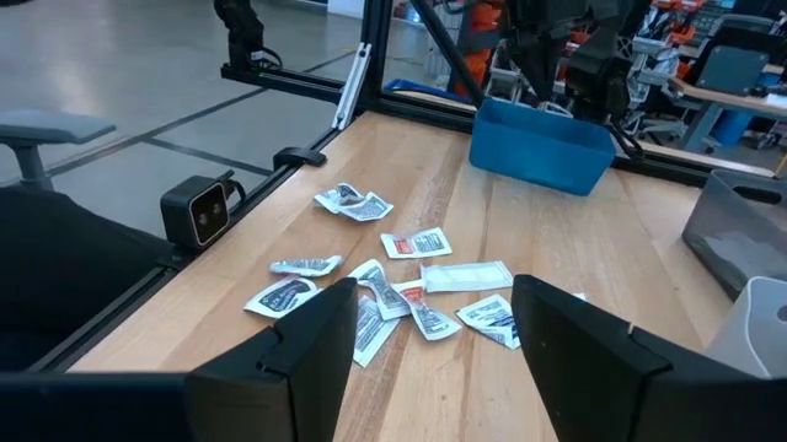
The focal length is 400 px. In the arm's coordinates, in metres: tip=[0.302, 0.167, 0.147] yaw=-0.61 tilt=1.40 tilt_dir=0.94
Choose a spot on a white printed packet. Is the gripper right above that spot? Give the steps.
White printed packet: at (293, 290)
Spot straight below the gripper: below the picture
Error right in the picture ≈ -0.075 m
Error up in the picture ≈ 0.149 m
Picture right, in the arm's axes = (cos(yaw), sin(yaw)) = (cos(-0.61), sin(-0.61)) = (0.820, -0.573)
Picture up, in the arm's axes = (-sin(yaw), cos(yaw)) = (0.573, 0.820)
Move = error right * picture right + error up * picture up = -0.075 * (0.820, -0.573) + 0.149 * (0.573, 0.820) = (0.024, 0.165) m
Goal = tip + move = (0.302, 0.167) + (0.024, 0.165) = (0.326, 0.332) m
Distance to move = sqrt(0.024^2 + 0.165^2) = 0.167 m
Lined up (within 0.02 m)? 0.167 >= 0.02, so no
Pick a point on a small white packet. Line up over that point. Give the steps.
Small white packet: at (427, 244)
Spot straight below the gripper: below the picture
Error right in the picture ≈ 0.033 m
Error up in the picture ≈ 0.234 m
Picture right, in the arm's axes = (cos(yaw), sin(yaw)) = (cos(-0.61), sin(-0.61)) = (0.820, -0.573)
Picture up, in the arm's axes = (-sin(yaw), cos(yaw)) = (0.573, 0.820)
Move = error right * picture right + error up * picture up = 0.033 * (0.820, -0.573) + 0.234 * (0.573, 0.820) = (0.161, 0.173) m
Goal = tip + move = (0.302, 0.167) + (0.161, 0.173) = (0.463, 0.340) m
Distance to move = sqrt(0.161^2 + 0.173^2) = 0.236 m
Lined up already (within 0.02 m)? 0.236 >= 0.02, so no
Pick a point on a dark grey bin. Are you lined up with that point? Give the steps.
Dark grey bin: at (735, 226)
Spot straight below the gripper: below the picture
Error right in the picture ≈ 0.335 m
Error up in the picture ≈ 0.250 m
Picture right, in the arm's axes = (cos(yaw), sin(yaw)) = (cos(-0.61), sin(-0.61)) = (0.820, -0.573)
Picture up, in the arm's axes = (-sin(yaw), cos(yaw)) = (0.573, 0.820)
Move = error right * picture right + error up * picture up = 0.335 * (0.820, -0.573) + 0.250 * (0.573, 0.820) = (0.418, 0.013) m
Goal = tip + move = (0.302, 0.167) + (0.418, 0.013) = (0.720, 0.180) m
Distance to move = sqrt(0.418^2 + 0.013^2) = 0.418 m
Lined up (within 0.02 m)? 0.418 >= 0.02, so no
